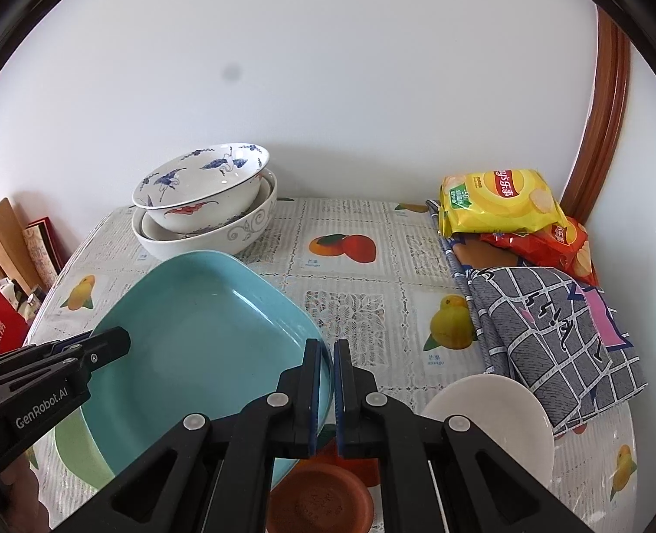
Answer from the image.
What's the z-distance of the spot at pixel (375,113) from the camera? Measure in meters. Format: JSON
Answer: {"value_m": 0.344}
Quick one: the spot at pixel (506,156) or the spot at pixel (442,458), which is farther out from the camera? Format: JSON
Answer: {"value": "spot at pixel (506,156)"}
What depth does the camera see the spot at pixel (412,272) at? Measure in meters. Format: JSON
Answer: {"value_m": 0.308}
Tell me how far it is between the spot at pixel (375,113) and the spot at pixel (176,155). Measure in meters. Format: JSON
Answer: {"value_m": 0.329}
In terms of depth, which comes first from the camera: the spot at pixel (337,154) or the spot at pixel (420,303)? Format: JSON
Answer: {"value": "spot at pixel (420,303)"}
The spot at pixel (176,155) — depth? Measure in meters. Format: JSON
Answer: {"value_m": 0.374}
